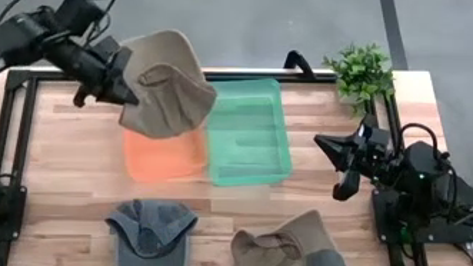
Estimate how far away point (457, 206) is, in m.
0.845
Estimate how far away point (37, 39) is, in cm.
72.4
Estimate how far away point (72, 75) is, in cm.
82.2
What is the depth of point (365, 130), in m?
0.929
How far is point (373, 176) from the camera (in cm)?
87.6
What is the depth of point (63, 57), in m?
0.798
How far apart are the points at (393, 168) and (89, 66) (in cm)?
59.6
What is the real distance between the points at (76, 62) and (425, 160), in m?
0.633
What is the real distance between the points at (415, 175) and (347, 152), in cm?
12.3
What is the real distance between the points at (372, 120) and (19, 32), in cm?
67.6
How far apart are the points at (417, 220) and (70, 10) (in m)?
0.784
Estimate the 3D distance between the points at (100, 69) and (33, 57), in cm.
12.4
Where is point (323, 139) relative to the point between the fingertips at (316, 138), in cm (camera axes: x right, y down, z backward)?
1.1, 0.3, 1.0
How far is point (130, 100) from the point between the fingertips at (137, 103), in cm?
2.2
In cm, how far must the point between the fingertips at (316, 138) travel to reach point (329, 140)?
2.5
